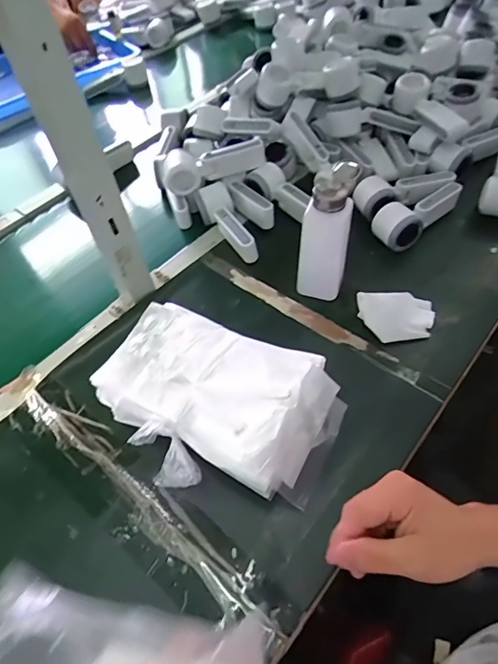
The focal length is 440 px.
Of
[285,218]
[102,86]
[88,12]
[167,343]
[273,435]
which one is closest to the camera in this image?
[273,435]

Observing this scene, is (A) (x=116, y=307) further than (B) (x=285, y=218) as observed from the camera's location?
No

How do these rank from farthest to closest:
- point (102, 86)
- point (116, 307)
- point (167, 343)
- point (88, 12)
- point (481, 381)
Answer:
point (88, 12) > point (102, 86) > point (481, 381) > point (116, 307) > point (167, 343)

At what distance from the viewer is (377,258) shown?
670 mm

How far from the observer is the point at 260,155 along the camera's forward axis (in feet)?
2.359

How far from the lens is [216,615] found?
1.332ft

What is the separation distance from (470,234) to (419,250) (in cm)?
9.8

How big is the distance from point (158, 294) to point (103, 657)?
1.520 ft

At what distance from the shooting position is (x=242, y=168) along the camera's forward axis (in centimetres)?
73.5

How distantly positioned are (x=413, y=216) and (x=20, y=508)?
624mm

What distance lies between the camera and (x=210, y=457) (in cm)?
45.1

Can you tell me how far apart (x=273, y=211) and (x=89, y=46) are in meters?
0.882

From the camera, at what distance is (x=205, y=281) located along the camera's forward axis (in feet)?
2.174

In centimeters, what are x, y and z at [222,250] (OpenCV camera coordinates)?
(-4.2, -13.0, 70.2)

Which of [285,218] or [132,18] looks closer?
[285,218]

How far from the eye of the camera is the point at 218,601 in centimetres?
41.4

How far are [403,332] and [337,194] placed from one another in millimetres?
200

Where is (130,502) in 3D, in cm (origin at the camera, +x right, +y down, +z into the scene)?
(-12.8, 18.3, 47.4)

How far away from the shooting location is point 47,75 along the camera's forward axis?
1.299 ft

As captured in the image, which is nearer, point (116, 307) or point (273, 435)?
point (273, 435)

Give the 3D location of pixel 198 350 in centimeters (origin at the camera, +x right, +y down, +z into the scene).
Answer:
(-5.9, 2.2, 51.4)

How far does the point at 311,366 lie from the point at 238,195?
13.92 inches

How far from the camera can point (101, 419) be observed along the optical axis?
0.526 metres
